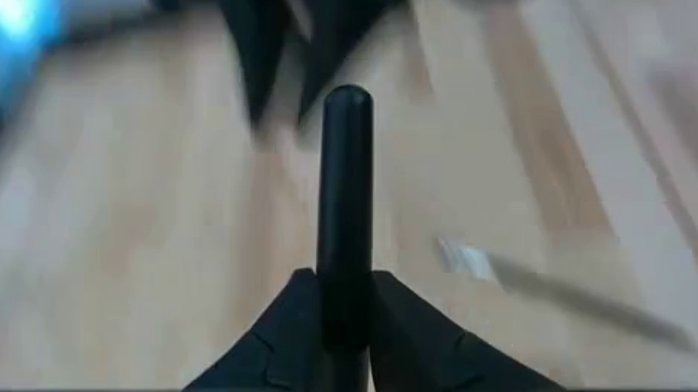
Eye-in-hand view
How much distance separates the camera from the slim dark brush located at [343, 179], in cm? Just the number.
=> 10.1
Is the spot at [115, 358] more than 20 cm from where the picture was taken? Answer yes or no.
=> Yes.
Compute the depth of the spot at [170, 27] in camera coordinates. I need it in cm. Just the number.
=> 57.6
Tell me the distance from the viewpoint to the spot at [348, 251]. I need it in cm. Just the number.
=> 9.9
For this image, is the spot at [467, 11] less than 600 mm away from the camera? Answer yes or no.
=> Yes.
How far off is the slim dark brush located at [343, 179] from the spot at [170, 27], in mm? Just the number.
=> 561
